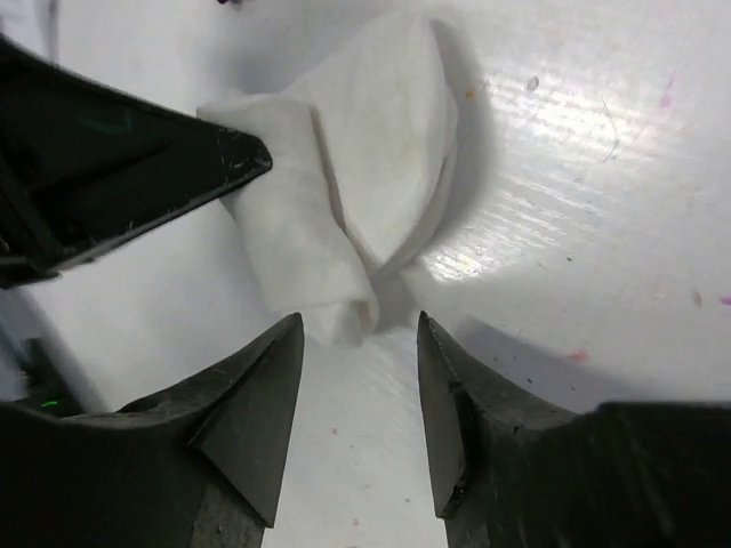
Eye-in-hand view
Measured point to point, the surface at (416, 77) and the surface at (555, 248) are 7.2 centimetres apart.
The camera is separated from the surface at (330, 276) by 16.5 centimetres.
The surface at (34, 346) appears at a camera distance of 45.3 centimetres.
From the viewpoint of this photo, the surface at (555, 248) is 14.0 centimetres away.
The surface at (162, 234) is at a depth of 29.0 centimetres.
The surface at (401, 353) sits 18.1 centimetres from the camera.
